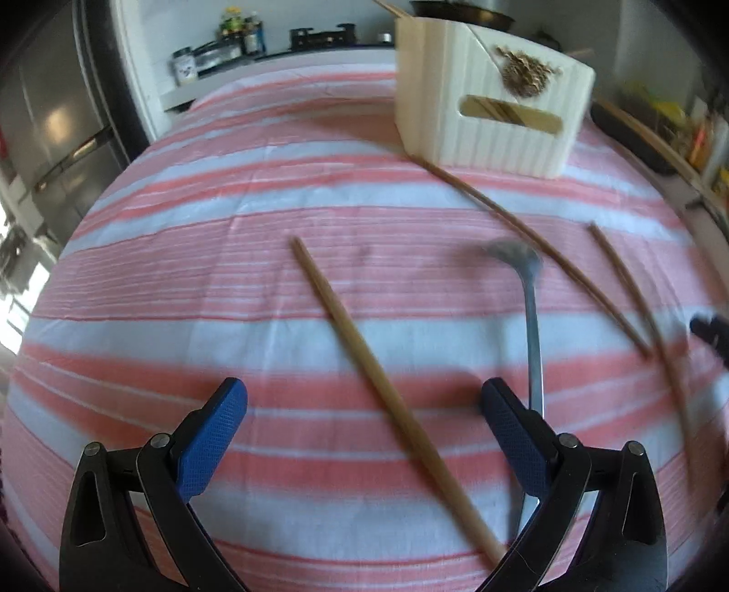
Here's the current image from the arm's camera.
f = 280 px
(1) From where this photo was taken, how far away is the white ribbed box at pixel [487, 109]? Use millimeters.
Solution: about 159 mm
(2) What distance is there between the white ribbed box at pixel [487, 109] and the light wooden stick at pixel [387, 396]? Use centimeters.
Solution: about 20.7 cm
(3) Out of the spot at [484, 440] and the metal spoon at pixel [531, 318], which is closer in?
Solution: the spot at [484, 440]
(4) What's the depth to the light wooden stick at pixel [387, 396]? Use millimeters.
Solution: about 111 mm
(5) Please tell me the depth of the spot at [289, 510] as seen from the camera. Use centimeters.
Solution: about 8.4 cm
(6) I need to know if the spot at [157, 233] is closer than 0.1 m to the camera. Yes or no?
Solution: no
